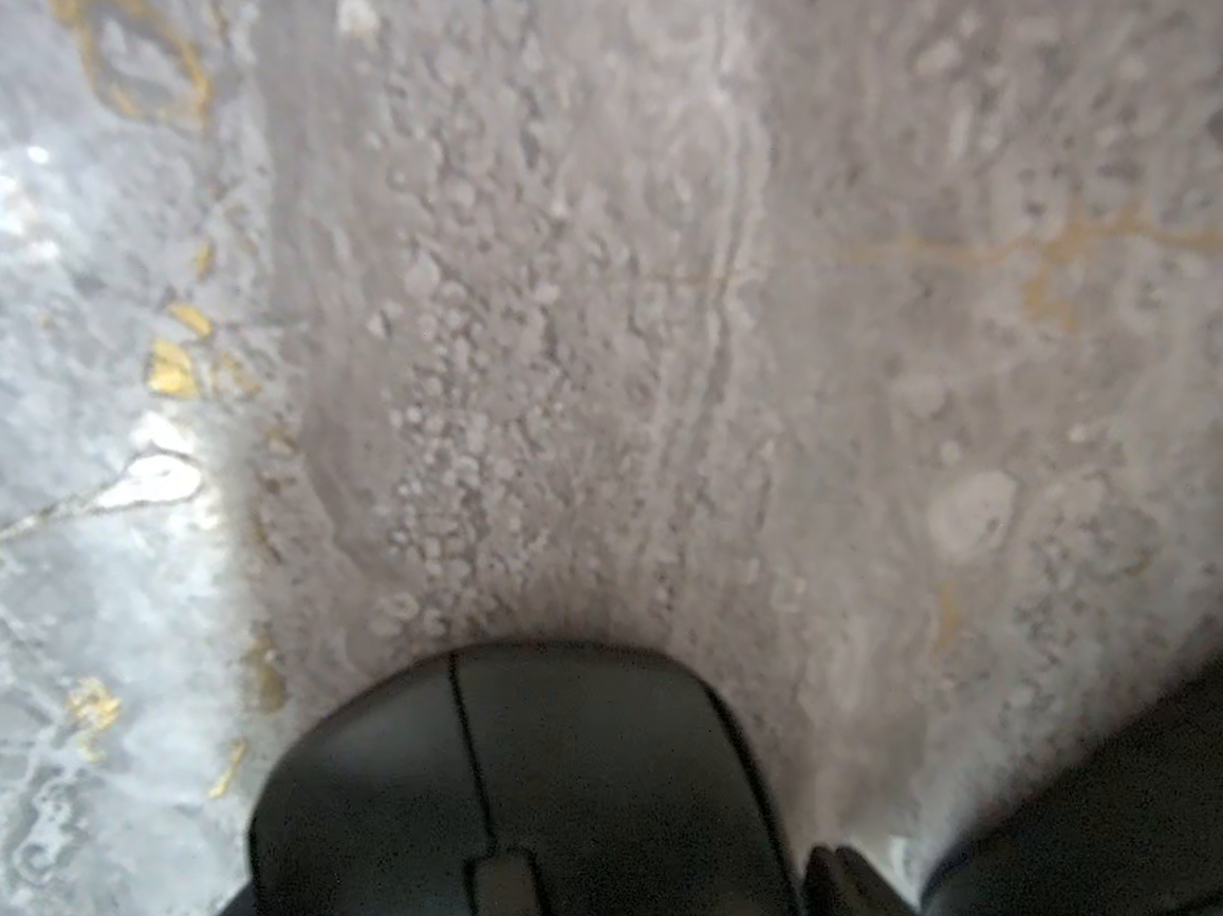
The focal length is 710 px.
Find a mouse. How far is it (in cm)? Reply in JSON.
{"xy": [626, 853], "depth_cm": 7.1}
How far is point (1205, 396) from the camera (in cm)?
7.5
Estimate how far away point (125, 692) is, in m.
0.079
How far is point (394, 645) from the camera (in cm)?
7.9
